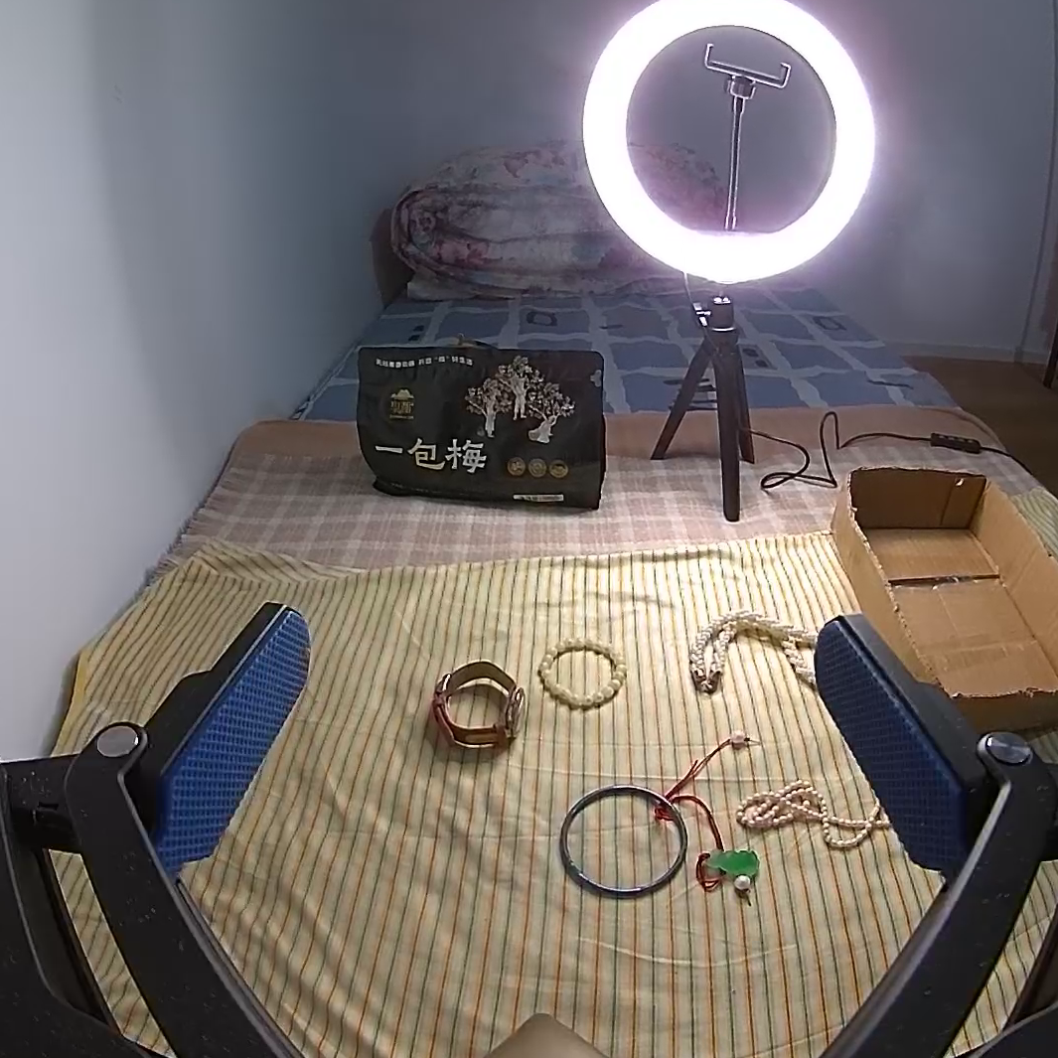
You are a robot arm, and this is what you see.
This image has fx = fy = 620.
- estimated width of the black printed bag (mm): 145
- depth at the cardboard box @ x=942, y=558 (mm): 468
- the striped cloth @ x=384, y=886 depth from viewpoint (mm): 260
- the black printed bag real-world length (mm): 240
